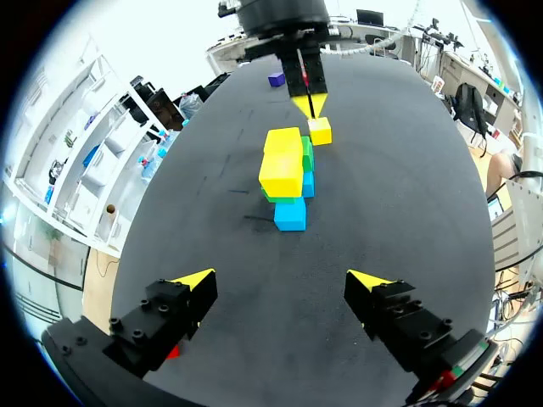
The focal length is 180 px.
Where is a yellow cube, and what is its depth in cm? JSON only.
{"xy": [319, 126], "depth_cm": 23.7}
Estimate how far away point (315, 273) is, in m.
0.182
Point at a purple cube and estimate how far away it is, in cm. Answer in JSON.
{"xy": [276, 80], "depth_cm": 36.6}
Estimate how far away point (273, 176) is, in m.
0.140
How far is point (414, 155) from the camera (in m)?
0.212
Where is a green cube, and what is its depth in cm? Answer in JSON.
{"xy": [308, 161], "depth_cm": 18.9}
